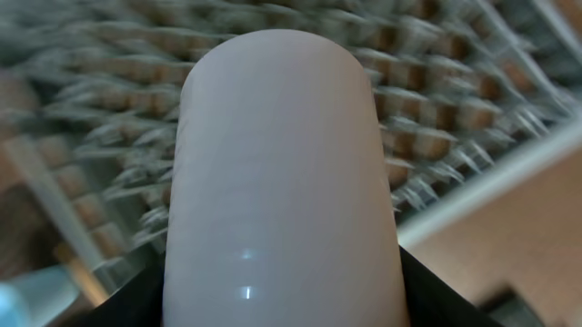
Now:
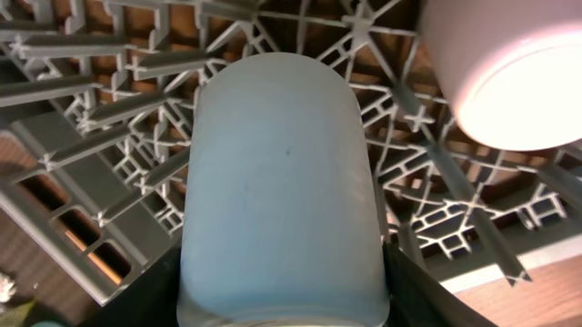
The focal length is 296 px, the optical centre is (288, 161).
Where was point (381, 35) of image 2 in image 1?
hidden
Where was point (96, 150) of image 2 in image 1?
[113, 154]
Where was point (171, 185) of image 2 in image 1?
[161, 193]
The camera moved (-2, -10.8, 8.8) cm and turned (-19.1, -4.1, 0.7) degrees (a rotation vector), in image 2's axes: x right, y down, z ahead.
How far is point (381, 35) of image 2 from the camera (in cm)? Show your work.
Same point in image 1: hidden, so can't triangulate
Depth by eye ≈ 19.8 cm
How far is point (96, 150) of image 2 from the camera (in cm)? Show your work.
Same point in image 1: (113, 154)
Lens distortion: small
Without the rotation = (113, 154) rotated by (19.1, 4.1, -0.7) degrees = (130, 55)
Disparity in y = 55 - 150 = -95 px
Pixels from centre = 55 - 161 = -106 px
Depth = (focal length × move down - pixels from centre × move ahead) / disparity = (296 × (-10.8) - (-106) × 8.8) / (-95) = (-3196.8 - (-932.8)) / (-95) = -2264 / (-95) = 23.8 cm
